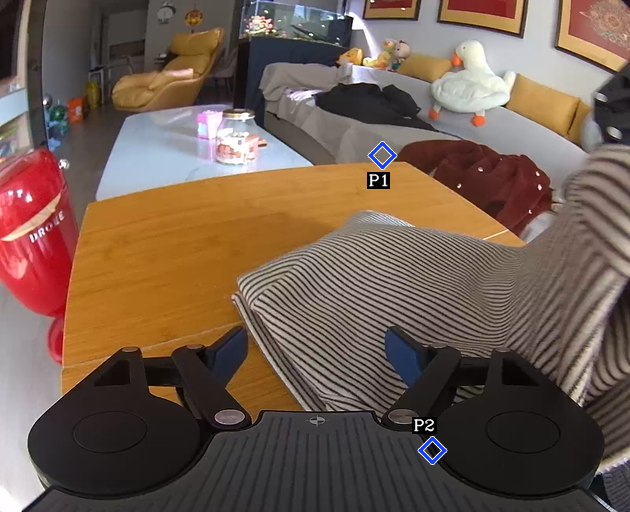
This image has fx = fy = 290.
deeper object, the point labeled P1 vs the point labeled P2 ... the point labeled P1
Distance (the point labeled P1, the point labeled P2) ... 1283 millimeters
